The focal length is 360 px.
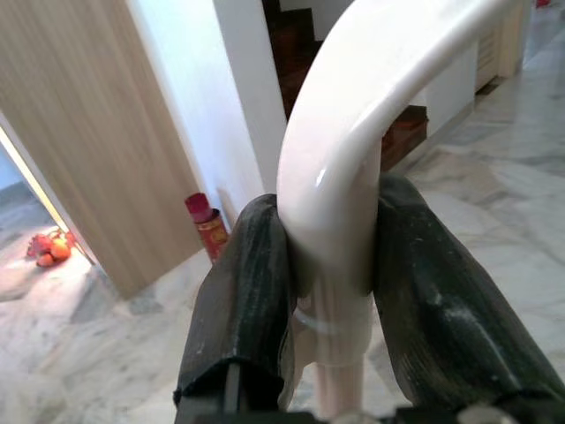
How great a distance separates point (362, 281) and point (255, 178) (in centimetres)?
98.3

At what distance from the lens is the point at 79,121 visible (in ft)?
3.440

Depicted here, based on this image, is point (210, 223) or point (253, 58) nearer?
point (253, 58)

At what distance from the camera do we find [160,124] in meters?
1.217

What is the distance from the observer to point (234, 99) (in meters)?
0.933

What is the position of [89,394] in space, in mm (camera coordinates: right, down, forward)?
(-550, 534, 1005)

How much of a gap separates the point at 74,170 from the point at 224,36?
615 millimetres

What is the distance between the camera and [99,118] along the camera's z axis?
42.58 inches

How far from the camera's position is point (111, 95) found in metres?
1.086

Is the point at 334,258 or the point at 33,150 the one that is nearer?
the point at 334,258

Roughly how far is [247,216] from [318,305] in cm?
2.8

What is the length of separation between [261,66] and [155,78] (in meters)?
0.426

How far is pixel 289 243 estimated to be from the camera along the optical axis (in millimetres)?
76

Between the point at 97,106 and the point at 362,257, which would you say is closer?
the point at 362,257

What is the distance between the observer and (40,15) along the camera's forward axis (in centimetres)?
92.2

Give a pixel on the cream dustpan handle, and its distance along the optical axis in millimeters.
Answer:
(339,203), 65 millimeters

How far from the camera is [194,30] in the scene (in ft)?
2.960

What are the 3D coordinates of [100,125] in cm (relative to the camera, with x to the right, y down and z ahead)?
(-56.2, -24.3, 108.9)
